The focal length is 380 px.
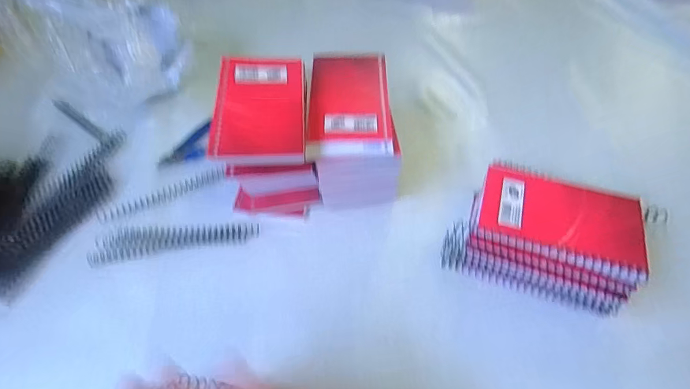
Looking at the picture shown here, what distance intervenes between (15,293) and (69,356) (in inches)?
4.04

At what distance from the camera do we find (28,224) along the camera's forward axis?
41.0 centimetres

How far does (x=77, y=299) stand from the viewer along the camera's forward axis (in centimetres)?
36.4

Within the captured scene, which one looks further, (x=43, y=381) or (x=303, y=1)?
(x=303, y=1)

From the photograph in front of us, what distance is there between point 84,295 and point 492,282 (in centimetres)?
39.4

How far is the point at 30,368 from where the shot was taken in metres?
0.33

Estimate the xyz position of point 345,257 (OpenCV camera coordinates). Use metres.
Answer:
(0.000, 0.065, 0.394)

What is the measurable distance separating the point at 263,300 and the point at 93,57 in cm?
38.2

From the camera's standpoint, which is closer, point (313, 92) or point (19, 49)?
point (313, 92)

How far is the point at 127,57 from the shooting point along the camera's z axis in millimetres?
488

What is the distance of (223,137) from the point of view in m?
0.33

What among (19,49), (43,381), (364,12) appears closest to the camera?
(43,381)

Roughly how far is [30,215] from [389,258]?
1.309 feet

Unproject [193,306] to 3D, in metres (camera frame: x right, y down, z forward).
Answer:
(-0.143, 0.105, 0.358)

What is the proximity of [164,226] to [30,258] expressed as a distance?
135 mm

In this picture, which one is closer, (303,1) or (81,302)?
(81,302)

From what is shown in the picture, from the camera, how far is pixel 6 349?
0.34 m

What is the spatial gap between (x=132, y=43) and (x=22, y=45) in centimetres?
12.0

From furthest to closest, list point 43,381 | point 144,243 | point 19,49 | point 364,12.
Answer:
point 364,12, point 19,49, point 144,243, point 43,381

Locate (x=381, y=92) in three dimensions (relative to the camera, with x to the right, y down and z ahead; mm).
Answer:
(37, -106, 393)

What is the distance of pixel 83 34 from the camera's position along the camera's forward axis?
458 millimetres

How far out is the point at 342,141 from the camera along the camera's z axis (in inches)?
13.87

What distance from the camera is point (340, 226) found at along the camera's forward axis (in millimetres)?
414
